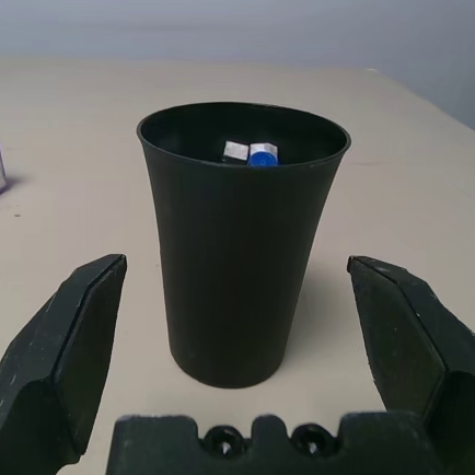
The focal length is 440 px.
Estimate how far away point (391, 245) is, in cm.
32.8
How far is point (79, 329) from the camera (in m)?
0.09
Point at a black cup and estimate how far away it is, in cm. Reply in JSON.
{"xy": [238, 224], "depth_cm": 15.4}
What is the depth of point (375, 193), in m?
0.41
